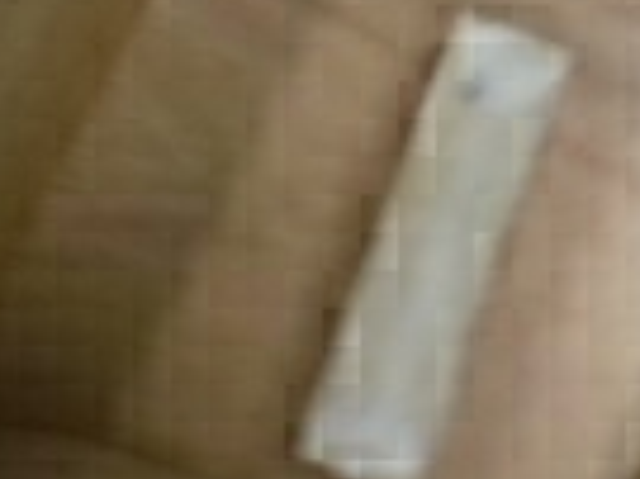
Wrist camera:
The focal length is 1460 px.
From where the picture was taken, the wooden drawer near 40,16 is about 35 centimetres away.
From the viewpoint of this photo, the butter near 433,253 is 35 centimetres away.
Measured from the camera, pixel 386,201 is 39 centimetres away.
Pixel 64,301 sits 40 centimetres from the camera.
Pixel 443,116 lies at roughly 36 centimetres from the camera.
